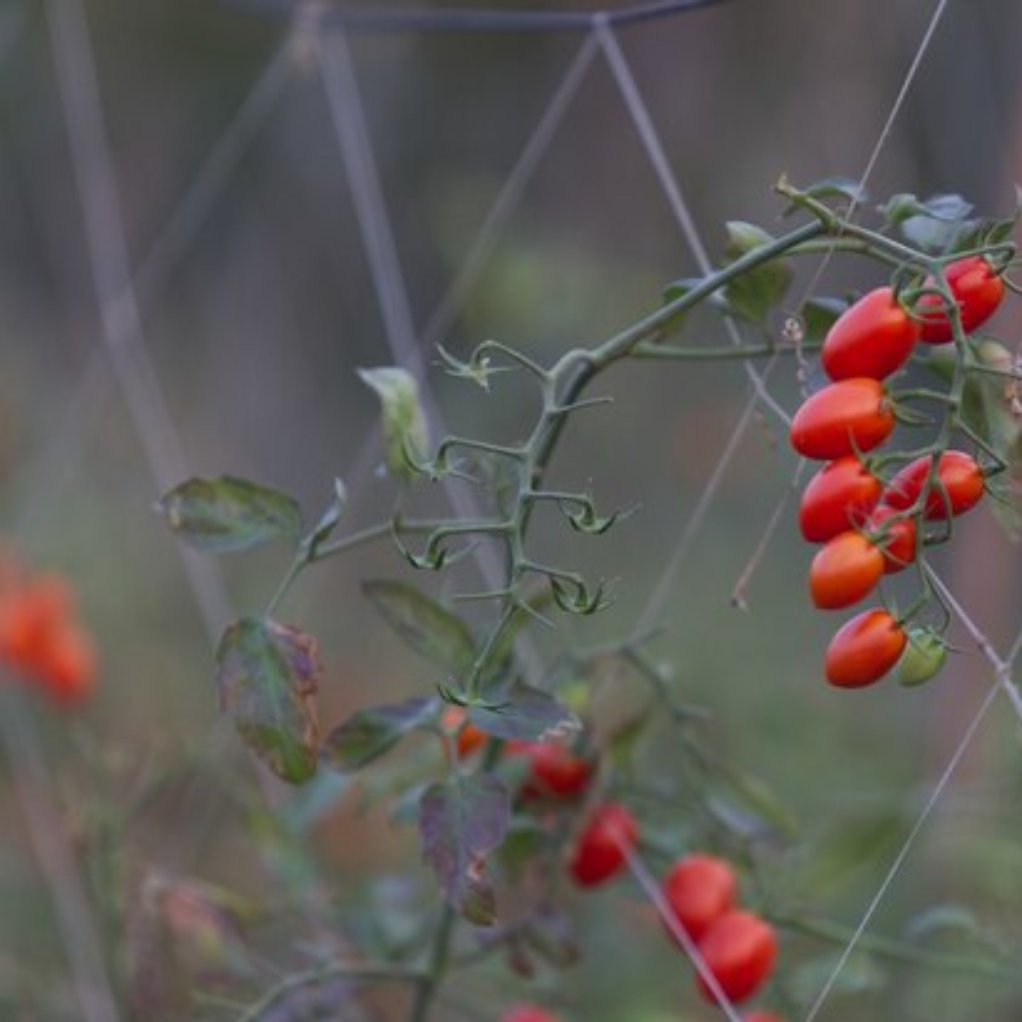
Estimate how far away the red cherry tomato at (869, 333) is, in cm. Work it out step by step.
Edges: (826, 376), (907, 310)
Actual size ≈ 3.2 cm
Size in the image = sqrt((907 - 826)^2 + (376 - 310)^2) = 104 px
Focal length ≈ 4850 px
Distance from the camera = focal length * actual size / size in the image = 4850 * 3.2 / 104 = 149.2 cm
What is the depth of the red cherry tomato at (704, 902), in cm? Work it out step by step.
Edges: (676, 917), (730, 864)
Actual size ≈ 2.6 cm
Size in the image = sqrt((730 - 676)^2 + (917 - 864)^2) = 76 px
Distance from the camera = focal length * actual size / size in the image = 4850 * 2.6 / 76 = 165.9 cm
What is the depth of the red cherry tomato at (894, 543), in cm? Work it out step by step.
Edges: (882, 503), (898, 572)
Actual size ≈ 2.2 cm
Size in the image = sqrt((898 - 882)^2 + (572 - 503)^2) = 71 px
Distance from the camera = focal length * actual size / size in the image = 4850 * 2.2 / 71 = 150.3 cm
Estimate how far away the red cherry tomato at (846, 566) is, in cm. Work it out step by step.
Edges: (846, 532), (846, 608)
Actual size ≈ 2.4 cm
Size in the image = 608 - 532 = 76 px
Distance from the camera = focal length * actual size / size in the image = 4850 * 2.4 / 76 = 153.2 cm
